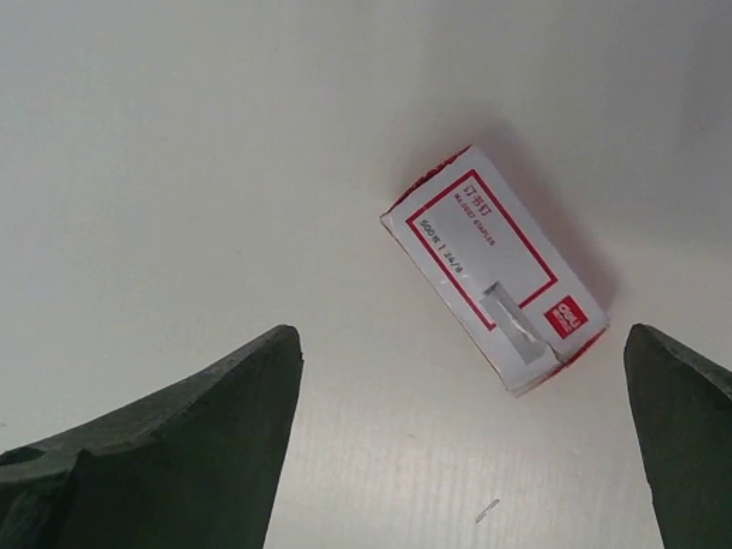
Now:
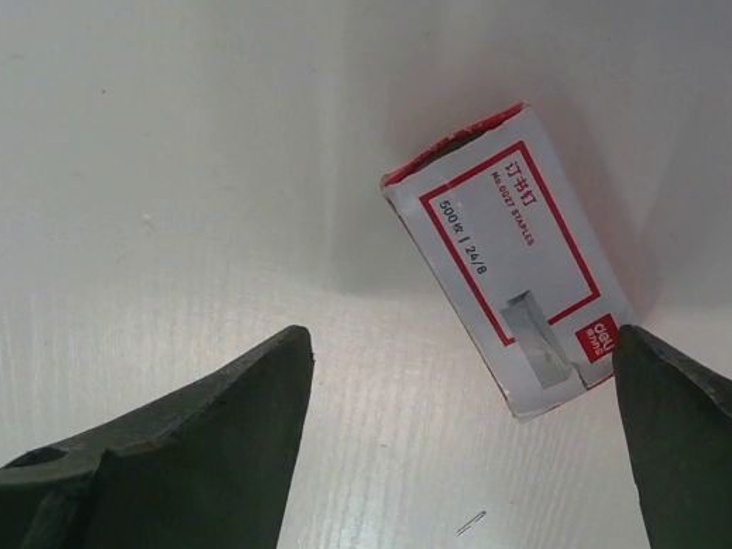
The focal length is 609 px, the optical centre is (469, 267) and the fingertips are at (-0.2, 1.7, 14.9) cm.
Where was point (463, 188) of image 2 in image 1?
[434, 209]
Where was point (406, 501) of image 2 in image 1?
[431, 489]
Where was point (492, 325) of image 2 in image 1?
[476, 314]
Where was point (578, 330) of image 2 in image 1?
[546, 312]
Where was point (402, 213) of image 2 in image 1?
[397, 236]
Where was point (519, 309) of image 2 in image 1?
[493, 298]
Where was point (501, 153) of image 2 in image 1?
[458, 179]
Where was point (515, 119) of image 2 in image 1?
[465, 154]
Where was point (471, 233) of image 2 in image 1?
[446, 241]
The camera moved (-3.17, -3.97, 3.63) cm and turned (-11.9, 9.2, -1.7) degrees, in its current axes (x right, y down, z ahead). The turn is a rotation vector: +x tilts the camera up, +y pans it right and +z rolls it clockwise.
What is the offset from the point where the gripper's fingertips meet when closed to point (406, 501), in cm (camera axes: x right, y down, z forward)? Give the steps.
Match in image 1: (431, 489)
Lens distortion: small
Without the rotation = (431, 489) rotated by (11.9, -9.2, 1.7) degrees = (331, 355)
Parallax in y = 355 - 501 = -146 px
Pixels from centre = 355 - 267 = 88 px
Depth = (focal length * move down - pixels from centre * move ahead) / parallax = (609 * (-3.97) - 88 * 3.63) / (-146) = (-2417.73 - 319.44) / (-146) = -2737.17 / (-146) = 18.7 cm
Right of the camera = (x - centre x) * depth / focal length = (406 - 469) * 18.7 / 609 = -1.9 cm
Down from the camera = (y - centre y) * depth / focal length = (501 - 267) * 18.7 / 609 = 7.2 cm
Offset = (right, down, depth) - fingertips = (-1.9, 7.2, 18.7) - (-0.2, 1.7, 14.9) = (-1.7, 5.5, 3.8) cm
Between the fingers? no
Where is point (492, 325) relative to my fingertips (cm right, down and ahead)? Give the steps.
Match in image 1: (476, 314)
Lens distortion: small
Without the rotation = (476, 314) rotated by (11.9, -9.2, 1.7) degrees = (377, 185)
Parallax in y = 185 - 325 = -140 px
Pixels from centre = 185 - 267 = -82 px
Depth = (focal length * move down - pixels from centre * move ahead) / parallax = (609 * (-3.97) - (-82) * 3.63) / (-140) = (-2417.73 - (-297.66)) / (-140) = -2120.07 / (-140) = 15.1 cm
Right of the camera = (x - centre x) * depth / focal length = (492 - 469) * 15.1 / 609 = 0.6 cm
Down from the camera = (y - centre y) * depth / focal length = (325 - 267) * 15.1 / 609 = 1.4 cm
Offset = (right, down, depth) - fingertips = (0.6, 1.4, 15.1) - (-0.2, 1.7, 14.9) = (0.8, -0.3, 0.2) cm
Between the fingers? yes
